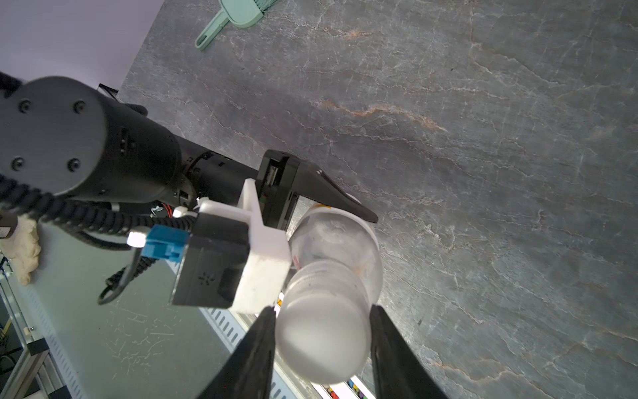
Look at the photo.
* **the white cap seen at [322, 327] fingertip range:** 0.9 cm
